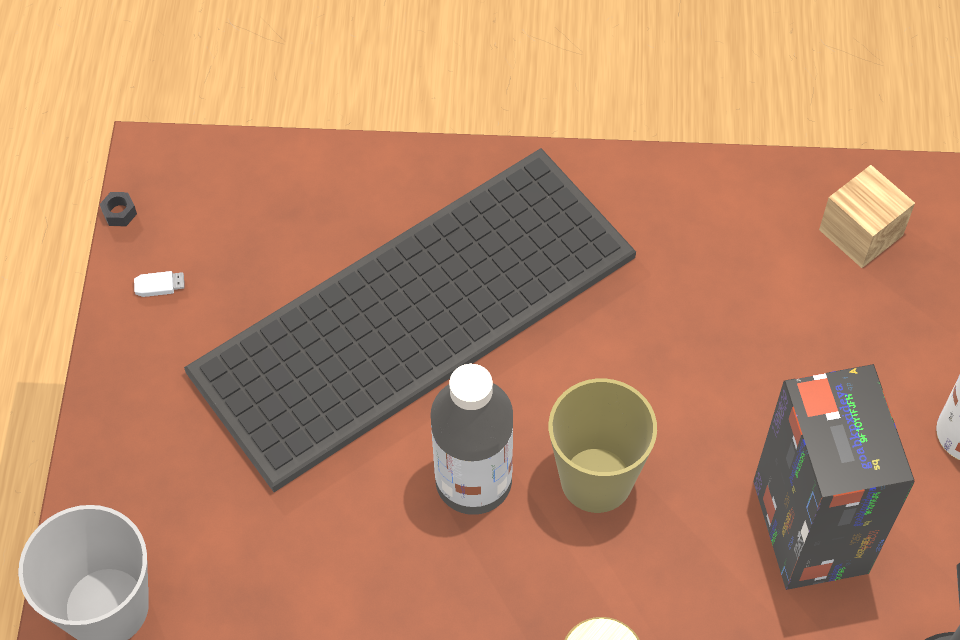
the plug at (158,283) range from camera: 1.5 m
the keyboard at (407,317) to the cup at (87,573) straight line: 0.3 m
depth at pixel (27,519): 2.0 m
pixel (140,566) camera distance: 1.3 m
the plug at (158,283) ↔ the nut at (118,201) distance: 0.1 m
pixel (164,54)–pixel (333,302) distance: 1.0 m
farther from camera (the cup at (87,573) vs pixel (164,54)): pixel (164,54)
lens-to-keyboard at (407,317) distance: 1.4 m
